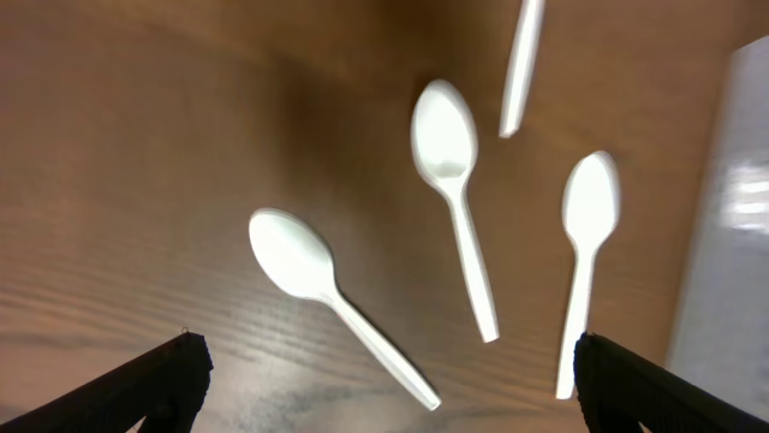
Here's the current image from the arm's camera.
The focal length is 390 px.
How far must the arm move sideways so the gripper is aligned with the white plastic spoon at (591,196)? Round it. 5 inches to the right, more or less.
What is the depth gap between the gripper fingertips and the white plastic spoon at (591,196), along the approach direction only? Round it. Something like 7 inches.
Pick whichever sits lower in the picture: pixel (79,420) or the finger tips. In the picture, pixel (79,420) appears lower than the finger tips.
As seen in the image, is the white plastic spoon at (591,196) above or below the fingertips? The white plastic spoon at (591,196) appears above the fingertips in the image.
